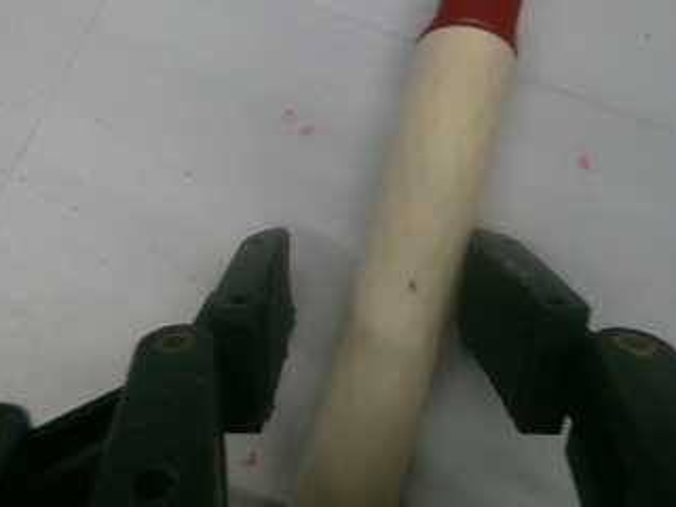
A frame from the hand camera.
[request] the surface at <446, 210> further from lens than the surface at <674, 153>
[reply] No
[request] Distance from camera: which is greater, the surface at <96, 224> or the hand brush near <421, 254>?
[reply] The surface at <96, 224>
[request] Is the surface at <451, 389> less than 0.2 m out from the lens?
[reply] Yes
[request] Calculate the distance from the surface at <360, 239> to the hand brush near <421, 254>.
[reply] 0.031 m
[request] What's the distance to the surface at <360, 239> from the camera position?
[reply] 0.115 m
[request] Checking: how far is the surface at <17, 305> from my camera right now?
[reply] 0.112 m
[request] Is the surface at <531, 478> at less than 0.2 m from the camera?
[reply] Yes
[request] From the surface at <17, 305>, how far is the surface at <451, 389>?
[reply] 0.107 m
